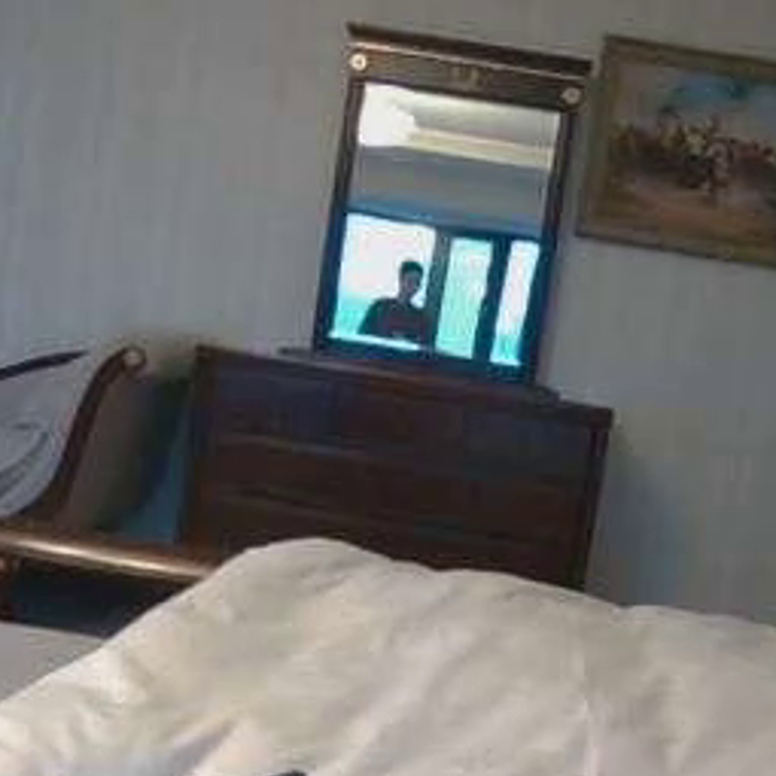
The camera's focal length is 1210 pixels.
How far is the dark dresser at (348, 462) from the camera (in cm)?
335.1
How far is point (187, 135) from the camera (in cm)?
370.6
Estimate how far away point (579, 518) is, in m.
3.349
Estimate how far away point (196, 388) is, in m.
3.325
